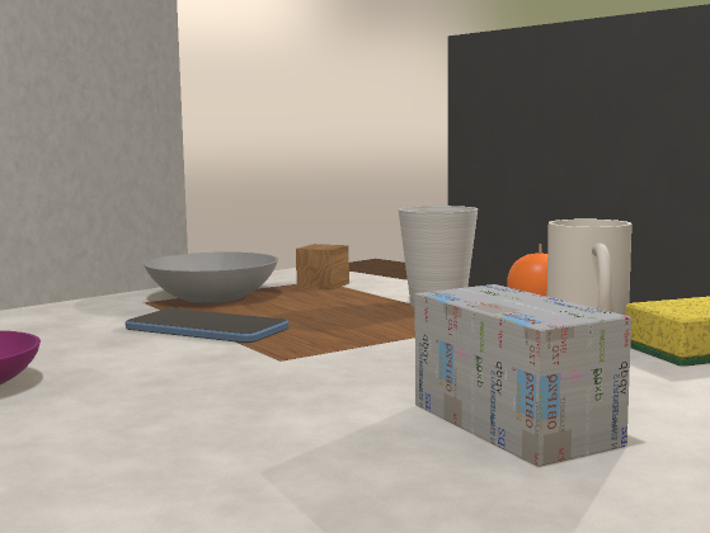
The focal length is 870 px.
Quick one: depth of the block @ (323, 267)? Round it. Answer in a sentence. I'd say 102 centimeters.
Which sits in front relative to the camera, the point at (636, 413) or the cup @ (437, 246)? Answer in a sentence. The point at (636, 413) is closest.
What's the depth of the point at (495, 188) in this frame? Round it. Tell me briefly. Maybe 134 centimeters.
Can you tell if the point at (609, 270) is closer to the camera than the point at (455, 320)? no
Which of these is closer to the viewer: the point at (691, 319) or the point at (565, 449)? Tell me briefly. the point at (565, 449)
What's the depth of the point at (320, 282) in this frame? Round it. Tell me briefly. Roughly 102 centimeters.
